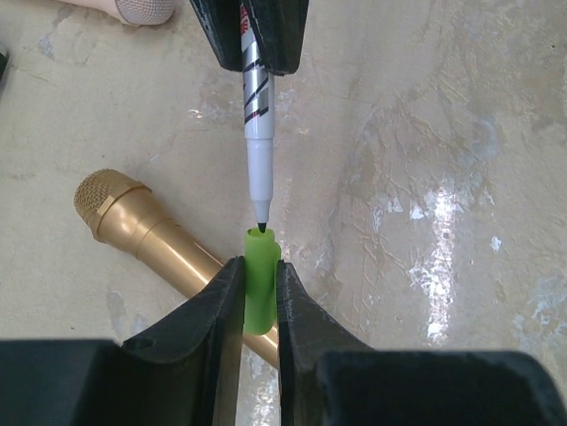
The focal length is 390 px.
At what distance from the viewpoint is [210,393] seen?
78mm

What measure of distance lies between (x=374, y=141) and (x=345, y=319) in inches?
5.02

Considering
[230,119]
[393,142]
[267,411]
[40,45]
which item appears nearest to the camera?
[267,411]

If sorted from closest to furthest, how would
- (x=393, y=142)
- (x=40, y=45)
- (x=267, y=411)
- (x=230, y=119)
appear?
1. (x=267, y=411)
2. (x=393, y=142)
3. (x=230, y=119)
4. (x=40, y=45)

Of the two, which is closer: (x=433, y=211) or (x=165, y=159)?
(x=433, y=211)

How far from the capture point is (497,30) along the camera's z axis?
11.27 inches

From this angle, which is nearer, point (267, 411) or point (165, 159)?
point (267, 411)

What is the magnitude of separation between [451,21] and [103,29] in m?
0.294

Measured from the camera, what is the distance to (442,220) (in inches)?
10.31

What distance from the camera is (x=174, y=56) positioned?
320 mm

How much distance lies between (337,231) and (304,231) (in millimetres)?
24

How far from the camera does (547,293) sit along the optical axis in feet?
0.797

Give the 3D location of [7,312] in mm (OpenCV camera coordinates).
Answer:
(-211, 76, 291)

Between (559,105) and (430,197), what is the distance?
113mm

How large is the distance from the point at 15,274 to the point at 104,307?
82mm

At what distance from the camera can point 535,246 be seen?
25.0 cm

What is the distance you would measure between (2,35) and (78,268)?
0.240 m

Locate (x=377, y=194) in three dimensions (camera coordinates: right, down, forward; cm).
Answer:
(6.6, -1.3, 27.2)

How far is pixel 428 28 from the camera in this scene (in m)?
0.294

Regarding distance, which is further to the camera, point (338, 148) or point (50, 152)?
point (50, 152)

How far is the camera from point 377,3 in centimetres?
30.5

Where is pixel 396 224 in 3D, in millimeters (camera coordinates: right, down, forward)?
(78, 8, 265)

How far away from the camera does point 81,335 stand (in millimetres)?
281
